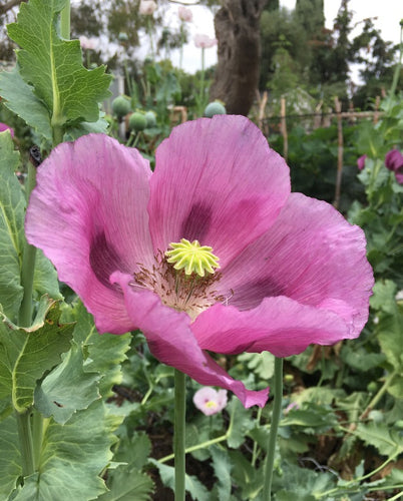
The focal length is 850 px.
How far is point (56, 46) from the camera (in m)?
0.26
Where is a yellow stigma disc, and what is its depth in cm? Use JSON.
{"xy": [192, 258], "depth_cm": 28.5}
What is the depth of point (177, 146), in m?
0.27
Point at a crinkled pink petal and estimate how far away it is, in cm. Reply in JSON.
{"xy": [92, 220], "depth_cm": 26.3}
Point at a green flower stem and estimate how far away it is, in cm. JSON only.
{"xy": [28, 263], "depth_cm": 27.2}
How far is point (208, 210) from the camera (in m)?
0.30
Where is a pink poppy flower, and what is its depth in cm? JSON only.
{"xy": [237, 232], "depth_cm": 29.6}
